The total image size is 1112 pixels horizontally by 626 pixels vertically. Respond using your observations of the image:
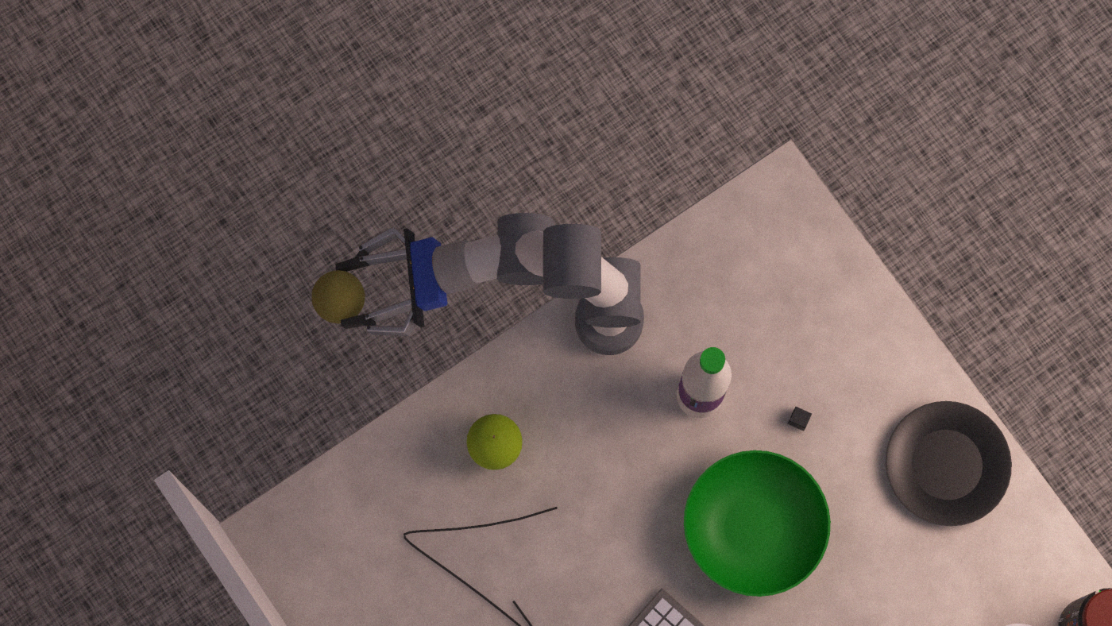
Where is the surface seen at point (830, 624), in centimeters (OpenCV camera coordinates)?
(34.9, 39.6, 293.4)

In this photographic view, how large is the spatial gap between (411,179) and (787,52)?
2.261 ft

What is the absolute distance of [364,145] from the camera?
395.9 centimetres

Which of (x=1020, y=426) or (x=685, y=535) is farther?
(x=1020, y=426)

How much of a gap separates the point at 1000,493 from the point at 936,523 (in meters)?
0.092

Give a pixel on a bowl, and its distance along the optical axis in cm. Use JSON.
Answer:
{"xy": [757, 523], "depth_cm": 295.9}

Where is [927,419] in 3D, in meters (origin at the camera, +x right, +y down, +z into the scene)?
(0.481, 0.138, 2.983)

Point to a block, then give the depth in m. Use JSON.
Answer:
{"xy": [799, 419], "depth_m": 2.972}

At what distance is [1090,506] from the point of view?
3829mm

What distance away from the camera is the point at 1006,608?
2941mm

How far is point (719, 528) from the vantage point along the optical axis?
9.698 feet

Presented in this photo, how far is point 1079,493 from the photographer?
3.834 metres

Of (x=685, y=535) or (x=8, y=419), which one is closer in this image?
(x=685, y=535)

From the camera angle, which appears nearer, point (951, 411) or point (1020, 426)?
point (951, 411)

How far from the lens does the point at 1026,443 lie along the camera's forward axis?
12.637 feet

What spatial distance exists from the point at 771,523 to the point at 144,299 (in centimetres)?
138.1

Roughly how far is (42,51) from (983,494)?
1.898 m

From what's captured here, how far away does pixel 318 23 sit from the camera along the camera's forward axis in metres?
4.008

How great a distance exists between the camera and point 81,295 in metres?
3.896
